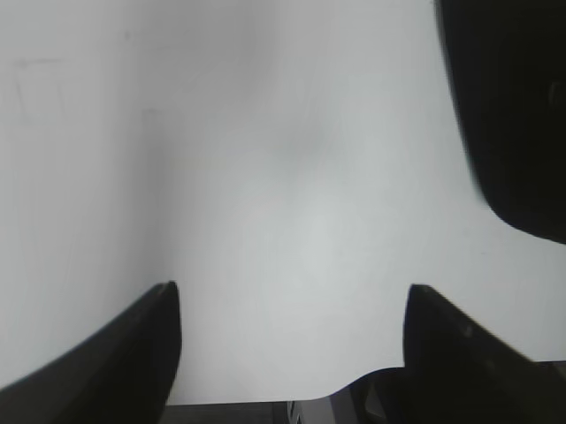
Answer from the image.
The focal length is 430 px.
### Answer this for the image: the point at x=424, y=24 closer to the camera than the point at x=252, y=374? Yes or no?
Yes

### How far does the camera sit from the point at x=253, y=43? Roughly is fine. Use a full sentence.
Along the camera's viewing axis, the point at x=253, y=43 is 0.24 metres out.

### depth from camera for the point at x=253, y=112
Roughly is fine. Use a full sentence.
Judging by eye, the point at x=253, y=112 is 0.25 metres from the camera.

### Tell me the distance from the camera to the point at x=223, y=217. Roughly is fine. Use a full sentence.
The point at x=223, y=217 sits 0.26 metres from the camera.

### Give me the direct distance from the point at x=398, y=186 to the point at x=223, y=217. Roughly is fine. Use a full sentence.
The direct distance between the point at x=398, y=186 and the point at x=223, y=217 works out to 0.11 metres.

